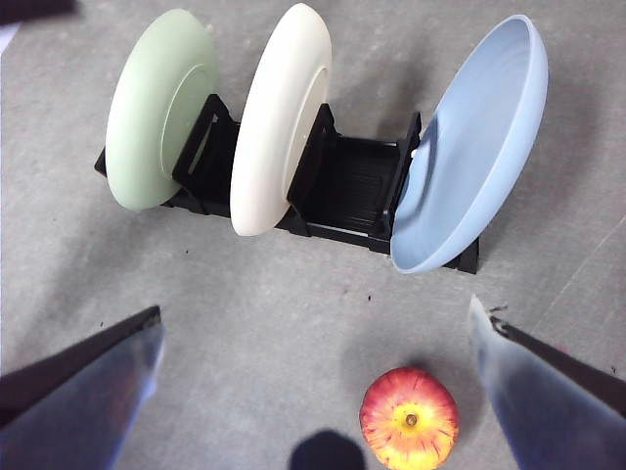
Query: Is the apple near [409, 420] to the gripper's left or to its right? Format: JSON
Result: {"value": "right"}
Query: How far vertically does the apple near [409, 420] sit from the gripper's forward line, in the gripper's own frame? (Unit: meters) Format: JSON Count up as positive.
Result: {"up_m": -0.157}
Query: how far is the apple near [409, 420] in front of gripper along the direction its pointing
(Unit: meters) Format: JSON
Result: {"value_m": 0.122}
